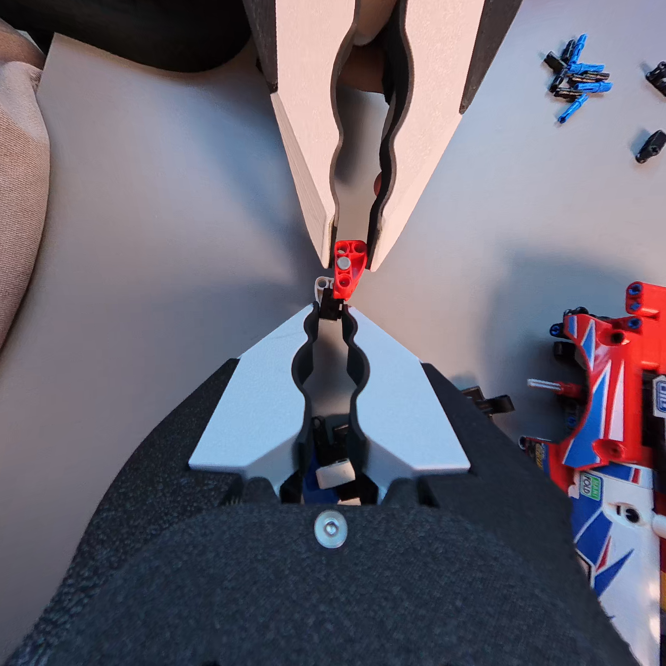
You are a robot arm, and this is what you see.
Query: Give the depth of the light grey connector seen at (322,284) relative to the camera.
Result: I'd say 155 millimetres.
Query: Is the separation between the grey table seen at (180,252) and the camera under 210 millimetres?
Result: yep
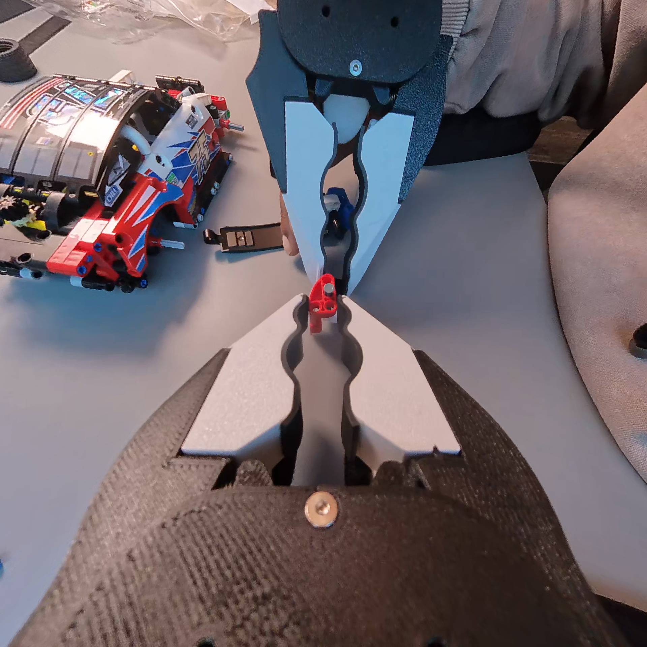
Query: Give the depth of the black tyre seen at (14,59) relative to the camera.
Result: I'd say 290 millimetres.
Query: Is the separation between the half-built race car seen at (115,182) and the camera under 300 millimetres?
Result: yep
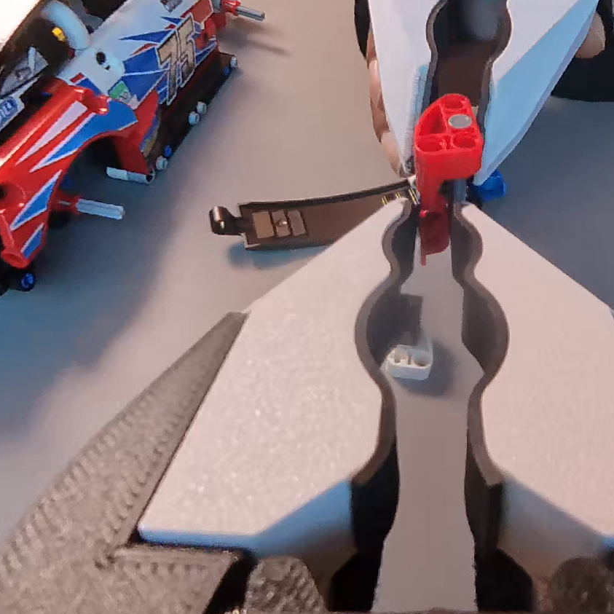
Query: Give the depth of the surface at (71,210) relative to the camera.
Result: I'd say 229 millimetres.
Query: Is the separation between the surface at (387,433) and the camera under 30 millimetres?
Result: nope
